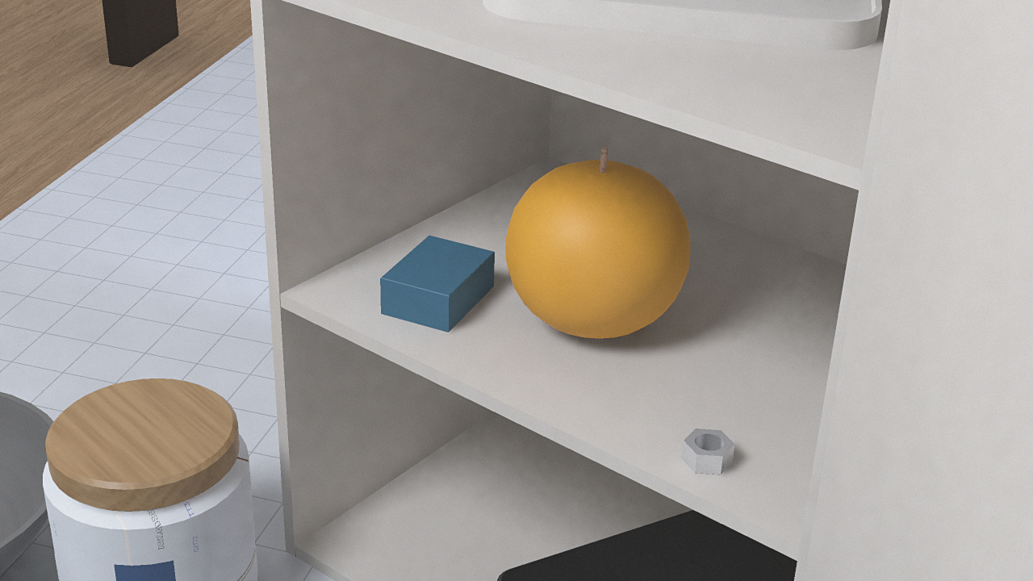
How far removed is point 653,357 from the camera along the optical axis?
0.59 meters

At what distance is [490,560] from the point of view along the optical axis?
68.7 centimetres

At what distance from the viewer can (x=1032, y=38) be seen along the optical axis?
0.29 metres

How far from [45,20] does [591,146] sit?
3.16 metres

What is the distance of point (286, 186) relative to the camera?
601mm

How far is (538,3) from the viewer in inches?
20.19

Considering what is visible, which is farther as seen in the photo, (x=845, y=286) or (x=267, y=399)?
(x=267, y=399)

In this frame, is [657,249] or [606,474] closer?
[657,249]

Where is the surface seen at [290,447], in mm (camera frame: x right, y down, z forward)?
(-104, 72, 663)

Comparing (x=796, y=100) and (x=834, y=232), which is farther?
(x=834, y=232)

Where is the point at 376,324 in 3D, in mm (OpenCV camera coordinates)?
(-58, 14, 601)

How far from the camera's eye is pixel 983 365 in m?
0.32

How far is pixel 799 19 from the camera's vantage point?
49.7 centimetres

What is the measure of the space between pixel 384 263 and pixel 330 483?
0.12 m

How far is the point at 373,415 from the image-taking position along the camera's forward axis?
2.314ft

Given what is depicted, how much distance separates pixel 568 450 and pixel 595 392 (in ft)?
0.68

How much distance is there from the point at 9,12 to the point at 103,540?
332.8 centimetres
